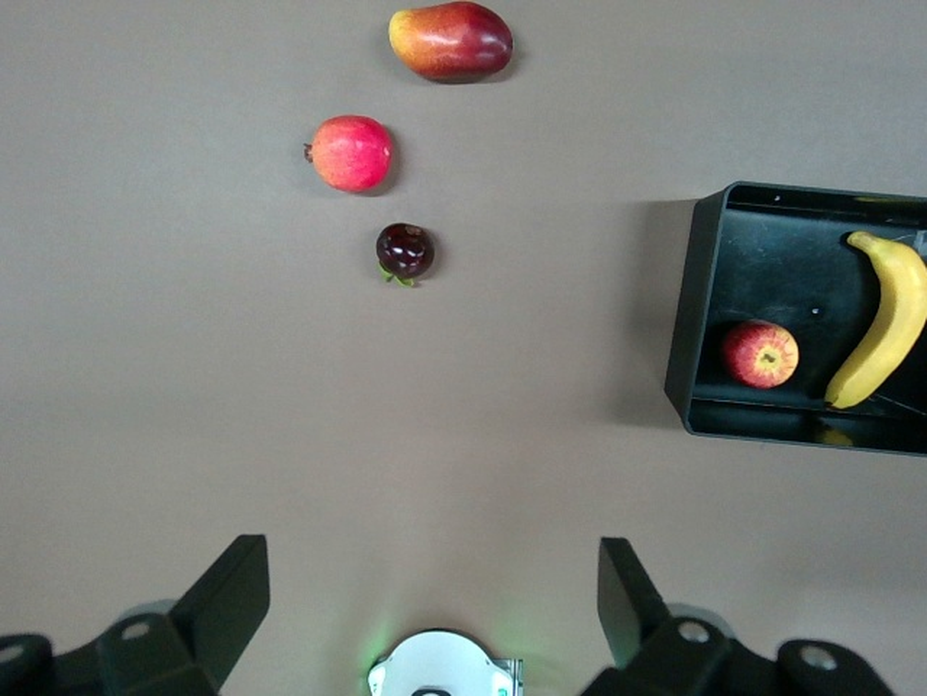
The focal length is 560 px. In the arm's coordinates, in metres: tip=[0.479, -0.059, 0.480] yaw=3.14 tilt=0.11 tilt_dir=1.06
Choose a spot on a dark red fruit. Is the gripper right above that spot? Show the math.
Dark red fruit: pixel (403, 245)
Where the gripper would land: (481, 331)
Error right in the image ≈ -0.077 m
Error up in the image ≈ 0.097 m
Image right, in the arm's axes = (cos(yaw), sin(yaw)) = (cos(3.14), sin(3.14)) = (-1.000, 0.002)
Image up, in the arm's axes = (-sin(yaw), cos(yaw)) = (-0.002, -1.000)
Move = error right × image right + error up × image up = -0.077 × (-1.000, 0.002) + 0.097 × (-0.002, -1.000) = (0.077, -0.097) m
Goal = tip + move = (0.479, -0.059) + (0.077, -0.097) = (0.556, -0.156) m
Length of the move = √(0.077² + (-0.097)²) = 0.124 m
Lined up (within 0.02 m)? 0.124 ≥ 0.02, so no
